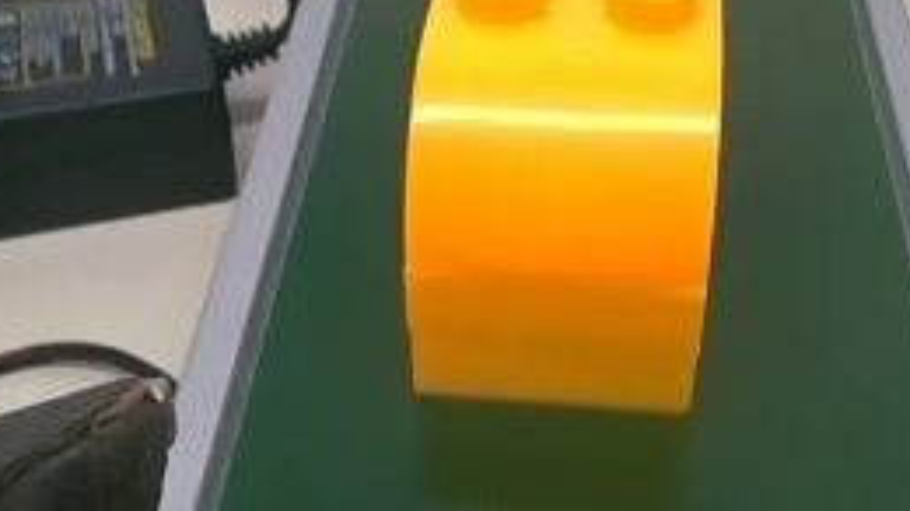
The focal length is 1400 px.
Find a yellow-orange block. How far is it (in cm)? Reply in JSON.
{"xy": [565, 148], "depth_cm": 12.9}
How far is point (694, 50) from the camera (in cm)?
13.6
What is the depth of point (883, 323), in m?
0.17
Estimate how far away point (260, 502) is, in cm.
14.3
